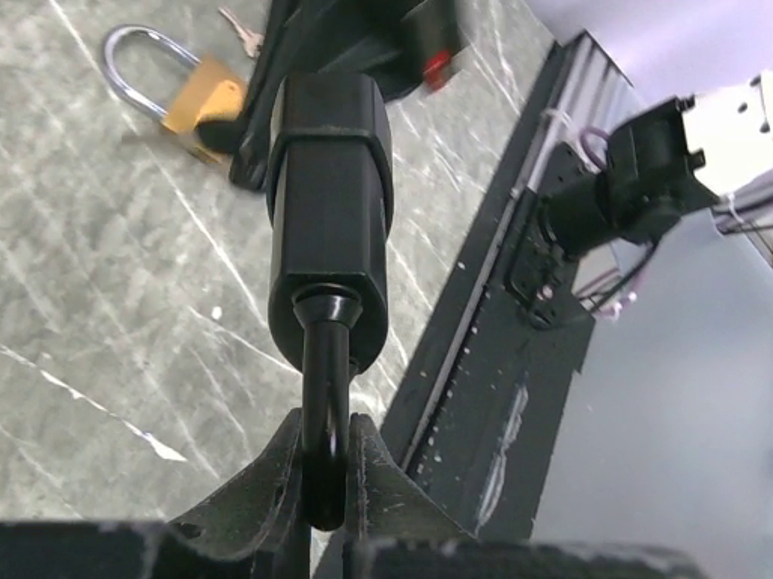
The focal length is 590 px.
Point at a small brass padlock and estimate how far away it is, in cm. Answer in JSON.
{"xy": [214, 92], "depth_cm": 36.9}
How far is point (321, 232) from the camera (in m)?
0.114
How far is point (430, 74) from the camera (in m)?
0.247
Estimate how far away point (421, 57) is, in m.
0.239
